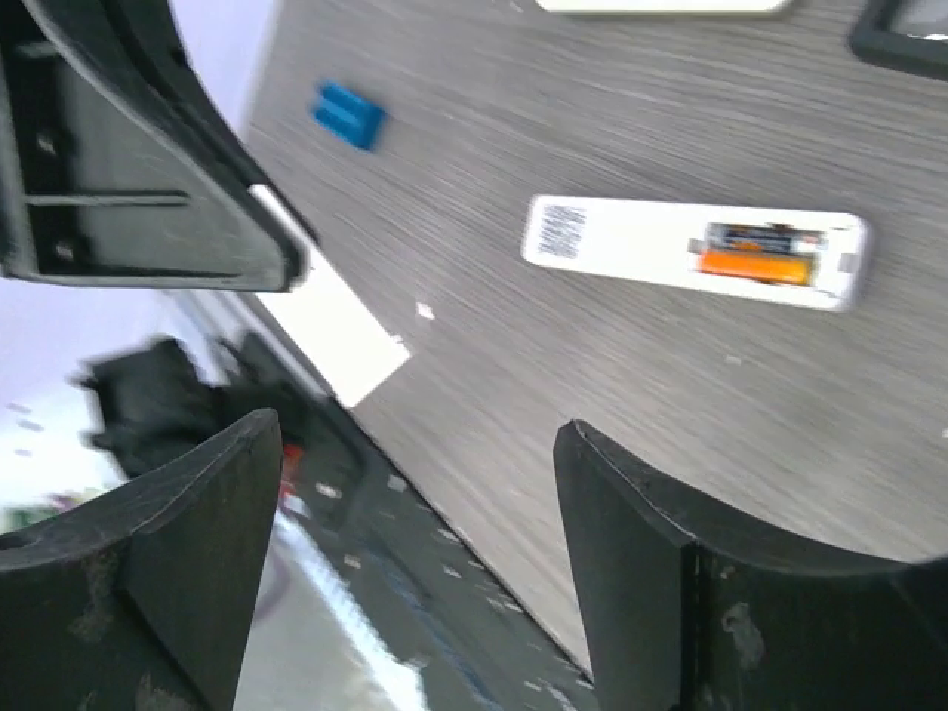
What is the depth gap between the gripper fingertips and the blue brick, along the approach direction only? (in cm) About 33.9 centimetres
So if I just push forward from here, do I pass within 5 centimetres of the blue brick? No
